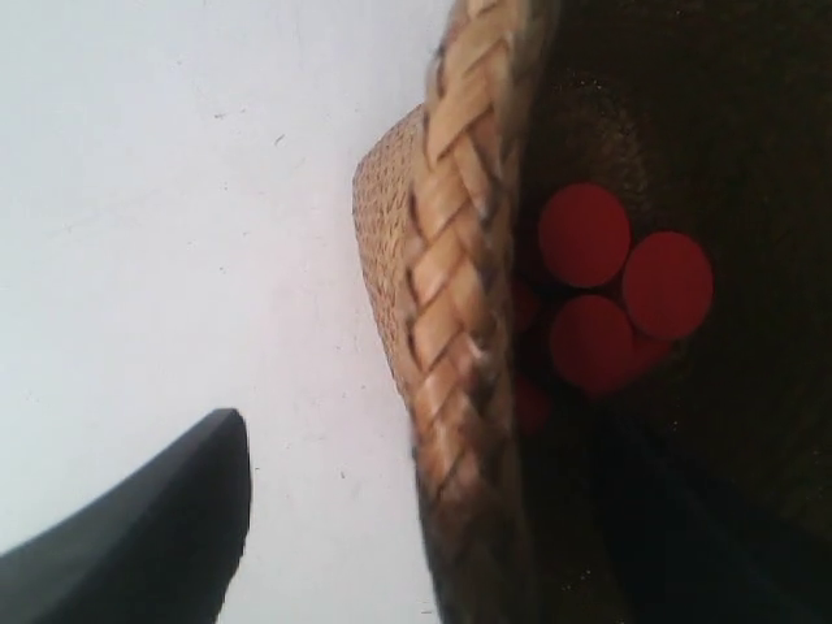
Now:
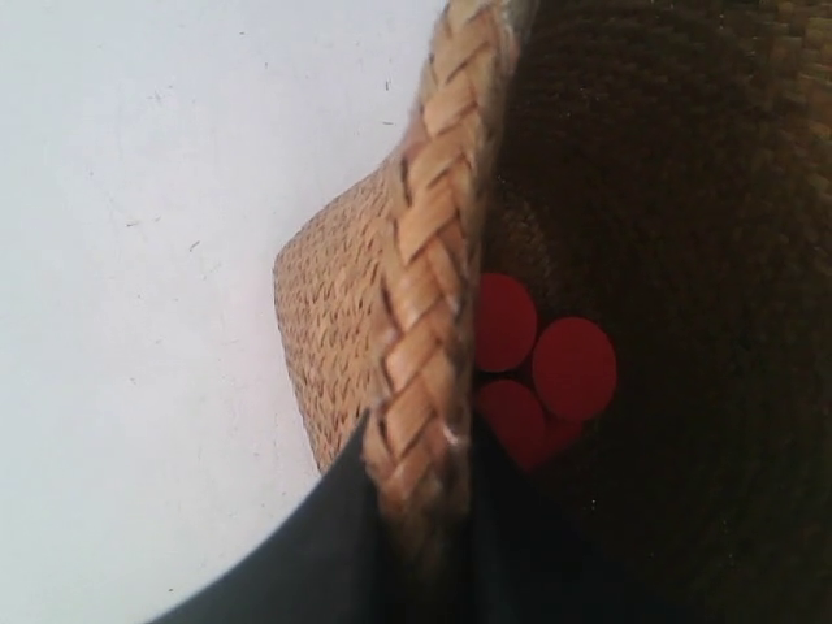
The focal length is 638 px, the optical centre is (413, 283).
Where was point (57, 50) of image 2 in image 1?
out of view
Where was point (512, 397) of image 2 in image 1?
[599, 312]
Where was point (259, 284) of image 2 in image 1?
[342, 183]
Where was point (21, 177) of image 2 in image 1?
[112, 61]
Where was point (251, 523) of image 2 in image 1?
[330, 418]
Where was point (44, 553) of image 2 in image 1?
[138, 429]
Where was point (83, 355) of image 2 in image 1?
[173, 244]
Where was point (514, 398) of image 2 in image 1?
[601, 313]
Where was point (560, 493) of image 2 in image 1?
[639, 415]
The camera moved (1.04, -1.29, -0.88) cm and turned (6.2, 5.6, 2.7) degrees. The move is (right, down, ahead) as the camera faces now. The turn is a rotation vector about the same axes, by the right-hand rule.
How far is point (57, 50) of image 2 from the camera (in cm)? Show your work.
In image 1: out of view, so can't triangulate
Depth by eye ≈ 28.9 cm
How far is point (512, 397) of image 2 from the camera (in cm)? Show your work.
In image 1: (599, 312)
Lens distortion: small
Without the rotation = (599, 312) rotated by (-6.2, -5.6, -2.7) degrees = (537, 373)
Disparity in x = 537 − 512 = 25 px
Pixels from centre = 537 − 413 = 124 px
Depth = (focal length × move right − pixels from centre × move ahead) / disparity = (638 × 1.04 − 124 × (-0.88)) / 25 = (663.52 − (-109.12)) / 25 = 772.64 / 25 = 30.9 cm
